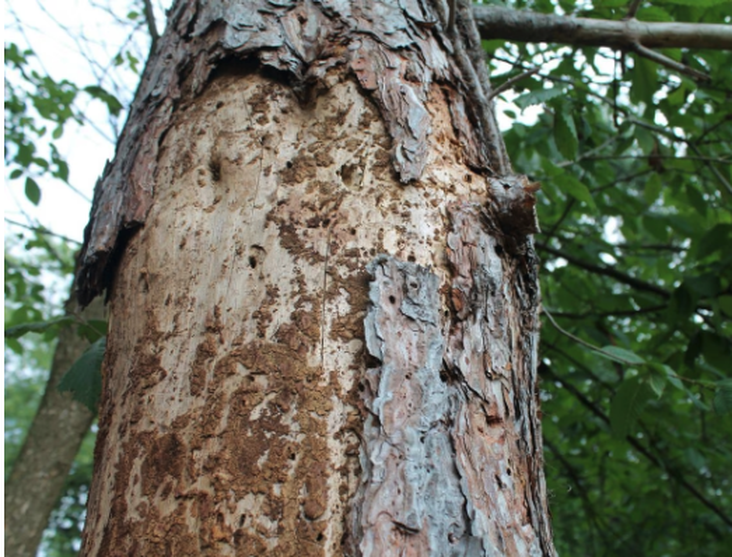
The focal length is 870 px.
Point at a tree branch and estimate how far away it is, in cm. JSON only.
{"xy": [669, 62], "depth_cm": 88.1}
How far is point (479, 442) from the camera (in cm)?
58.6
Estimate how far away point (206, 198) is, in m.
0.652
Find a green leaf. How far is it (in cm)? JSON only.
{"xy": [86, 375], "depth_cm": 77.4}
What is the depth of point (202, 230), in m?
0.639
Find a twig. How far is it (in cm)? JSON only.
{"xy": [606, 272], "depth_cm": 126.7}
